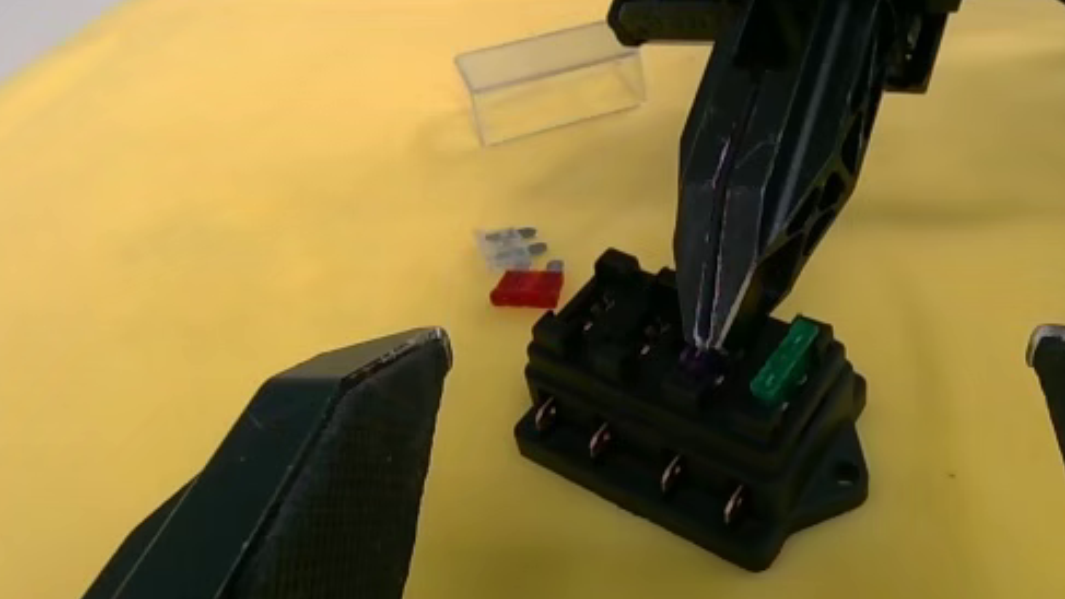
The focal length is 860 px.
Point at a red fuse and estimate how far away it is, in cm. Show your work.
Location: (521, 289)
Endpoints: (493, 290), (560, 290)
Apparent size = 560 − 493 = 67 px
Actual size ≈ 1.9 cm
Distance = focal length × actual size / apparent size = 860 × 1.9 / 67 = 24.4 cm
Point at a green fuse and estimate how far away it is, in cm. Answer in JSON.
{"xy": [783, 368], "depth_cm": 16.4}
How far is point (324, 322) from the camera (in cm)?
25.1
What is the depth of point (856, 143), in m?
0.160
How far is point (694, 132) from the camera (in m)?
0.163
